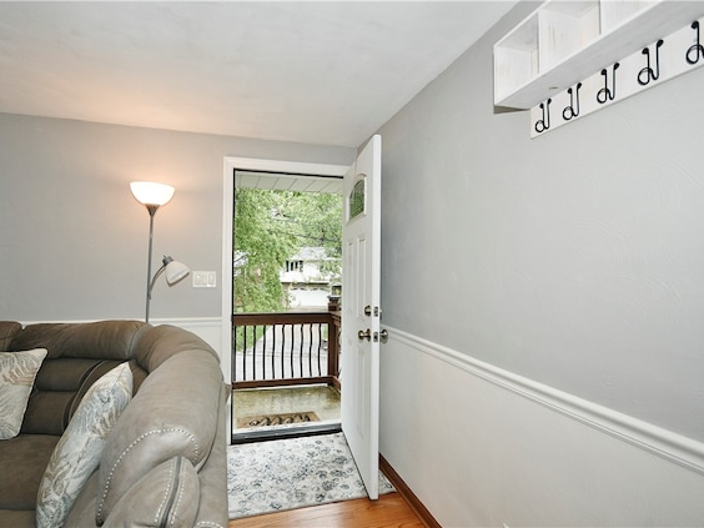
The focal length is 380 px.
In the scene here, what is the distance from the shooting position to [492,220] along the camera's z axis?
156cm

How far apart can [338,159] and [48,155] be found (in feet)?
6.75

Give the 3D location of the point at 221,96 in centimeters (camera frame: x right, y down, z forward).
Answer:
(-76, -97, 218)

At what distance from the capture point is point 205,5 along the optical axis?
1.40 meters

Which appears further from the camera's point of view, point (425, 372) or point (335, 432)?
point (335, 432)

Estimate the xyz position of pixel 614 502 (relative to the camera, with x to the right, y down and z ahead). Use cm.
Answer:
(71, 64, 106)

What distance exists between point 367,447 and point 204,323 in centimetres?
145

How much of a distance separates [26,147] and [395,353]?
2790mm

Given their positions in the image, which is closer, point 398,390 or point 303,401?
point 398,390

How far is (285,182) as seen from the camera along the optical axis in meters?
3.88

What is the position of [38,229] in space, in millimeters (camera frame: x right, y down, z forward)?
(-2117, -235, 2457)

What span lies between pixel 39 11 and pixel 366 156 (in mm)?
1602

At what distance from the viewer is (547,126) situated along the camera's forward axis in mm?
1286

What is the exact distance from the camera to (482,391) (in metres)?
1.59

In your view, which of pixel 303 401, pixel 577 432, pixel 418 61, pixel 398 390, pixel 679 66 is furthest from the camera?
pixel 303 401

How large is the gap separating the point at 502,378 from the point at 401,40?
1.45 meters

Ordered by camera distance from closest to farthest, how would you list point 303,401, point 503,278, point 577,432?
point 577,432
point 503,278
point 303,401

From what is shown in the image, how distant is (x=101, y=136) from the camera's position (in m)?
2.58

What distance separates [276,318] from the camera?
4.26m

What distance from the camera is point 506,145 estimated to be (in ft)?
4.87

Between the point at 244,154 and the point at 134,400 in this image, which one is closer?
the point at 134,400

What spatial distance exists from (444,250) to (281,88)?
1.26 metres

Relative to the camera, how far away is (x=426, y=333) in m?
2.04
